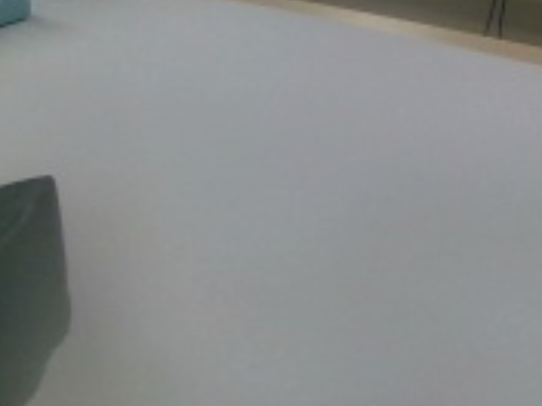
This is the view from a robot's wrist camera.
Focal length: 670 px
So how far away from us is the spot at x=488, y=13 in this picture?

1470 mm

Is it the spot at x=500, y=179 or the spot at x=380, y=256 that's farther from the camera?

the spot at x=500, y=179

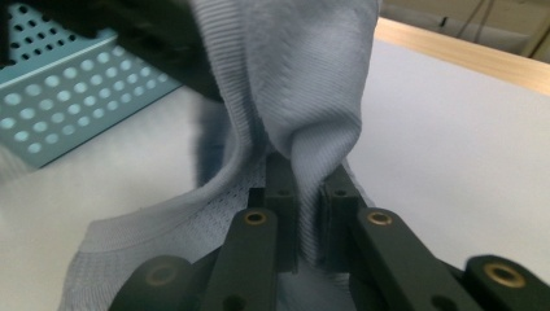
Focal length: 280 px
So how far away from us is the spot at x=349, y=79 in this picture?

81 mm

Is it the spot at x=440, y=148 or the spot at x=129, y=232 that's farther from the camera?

the spot at x=440, y=148

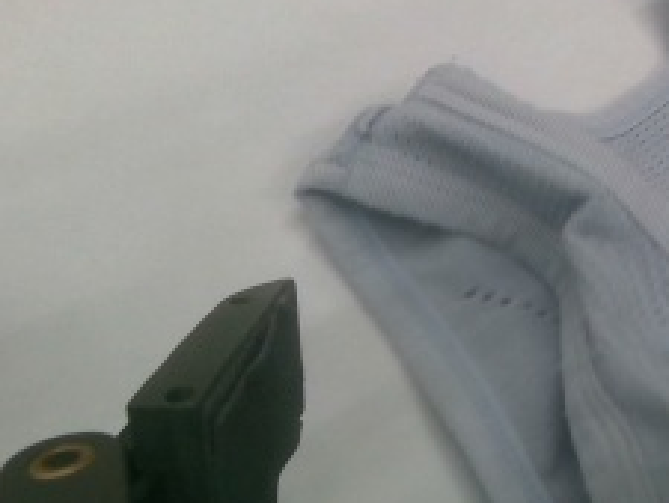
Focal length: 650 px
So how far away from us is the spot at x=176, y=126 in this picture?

185 mm

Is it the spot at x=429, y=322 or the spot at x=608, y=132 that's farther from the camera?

the spot at x=608, y=132

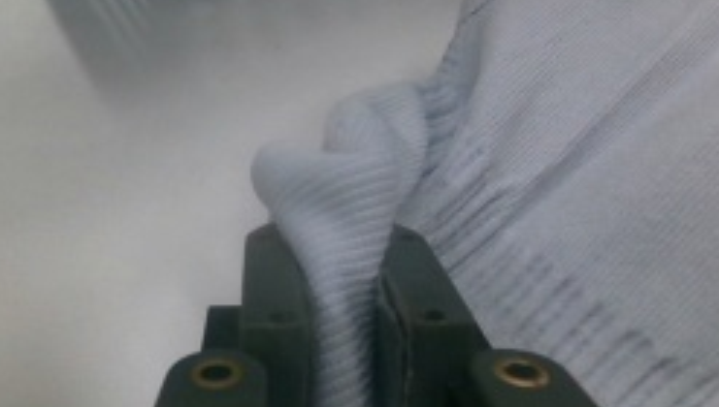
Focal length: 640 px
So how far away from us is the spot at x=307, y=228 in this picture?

97 mm

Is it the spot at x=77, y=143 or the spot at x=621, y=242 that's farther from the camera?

the spot at x=77, y=143

